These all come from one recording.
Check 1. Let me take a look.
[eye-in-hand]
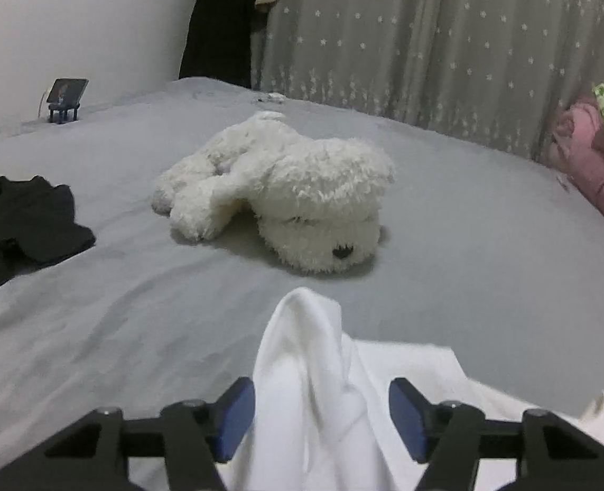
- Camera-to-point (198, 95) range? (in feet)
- ~4.1 ft
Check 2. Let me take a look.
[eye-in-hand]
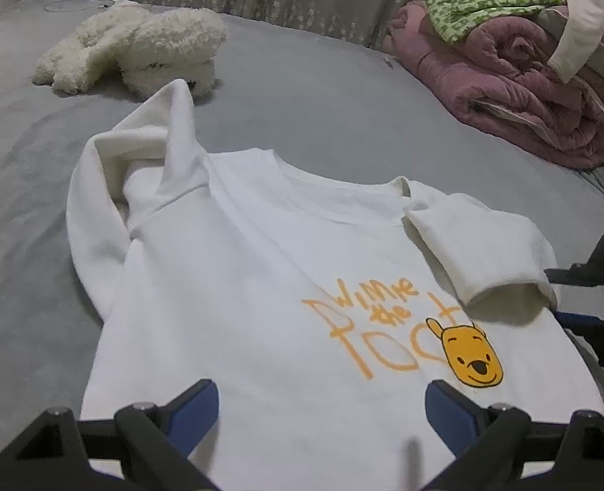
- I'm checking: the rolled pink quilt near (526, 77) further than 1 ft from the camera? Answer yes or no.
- Yes
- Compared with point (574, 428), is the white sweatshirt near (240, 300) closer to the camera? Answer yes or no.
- No
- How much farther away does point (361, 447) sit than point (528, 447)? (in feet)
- ~0.3 ft
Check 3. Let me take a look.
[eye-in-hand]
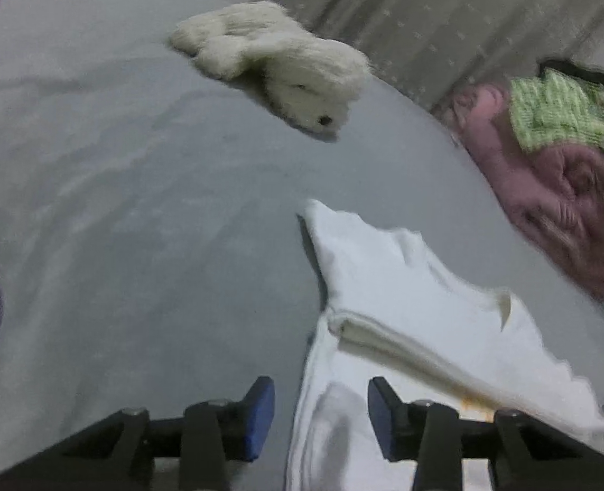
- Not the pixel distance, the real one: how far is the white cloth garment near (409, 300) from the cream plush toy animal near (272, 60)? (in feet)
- ~1.1 ft
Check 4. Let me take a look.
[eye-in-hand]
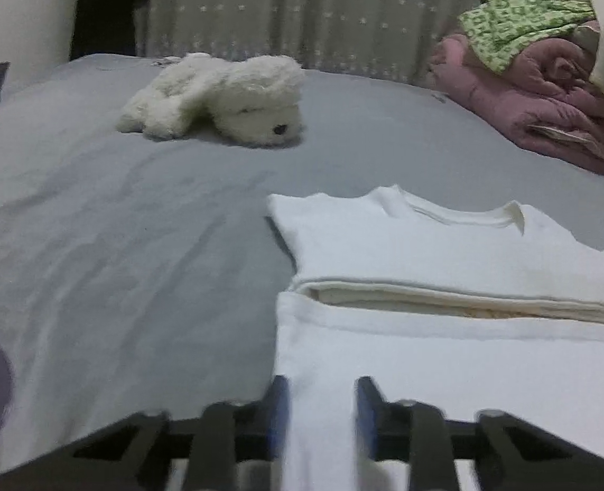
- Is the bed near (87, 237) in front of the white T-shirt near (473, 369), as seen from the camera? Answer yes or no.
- No
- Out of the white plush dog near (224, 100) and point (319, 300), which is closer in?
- Point (319, 300)
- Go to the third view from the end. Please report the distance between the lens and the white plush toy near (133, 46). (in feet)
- ~1.3 ft
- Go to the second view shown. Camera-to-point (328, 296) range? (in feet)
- ~0.8 ft
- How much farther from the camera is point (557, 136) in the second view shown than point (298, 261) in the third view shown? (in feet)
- 1.7 ft
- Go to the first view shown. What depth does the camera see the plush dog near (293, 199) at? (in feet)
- ~1.1 ft
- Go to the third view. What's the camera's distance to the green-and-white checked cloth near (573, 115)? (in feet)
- ~2.8 ft
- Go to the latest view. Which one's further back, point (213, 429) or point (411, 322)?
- Point (411, 322)
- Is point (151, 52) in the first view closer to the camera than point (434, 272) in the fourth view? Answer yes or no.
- No
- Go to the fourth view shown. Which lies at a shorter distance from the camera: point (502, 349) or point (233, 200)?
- Point (502, 349)
